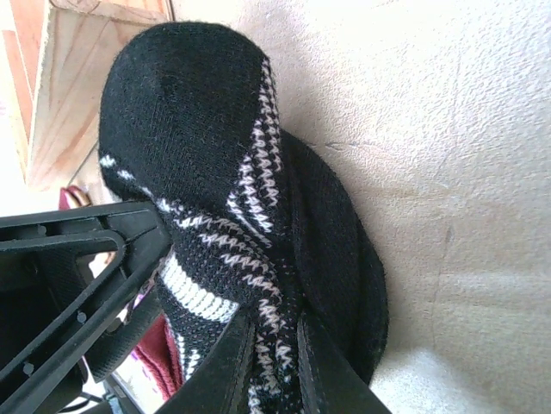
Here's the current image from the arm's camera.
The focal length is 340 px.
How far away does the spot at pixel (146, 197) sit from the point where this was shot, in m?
It's about 0.101 m away.
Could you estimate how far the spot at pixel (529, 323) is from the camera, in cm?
It's about 6.7 cm away.
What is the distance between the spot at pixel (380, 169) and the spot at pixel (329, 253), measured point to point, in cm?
Approximately 2.5 cm.
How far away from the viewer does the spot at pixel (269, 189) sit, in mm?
I'd say 81 mm.
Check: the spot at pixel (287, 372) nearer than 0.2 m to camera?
Yes.
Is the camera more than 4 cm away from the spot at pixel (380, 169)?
Yes.
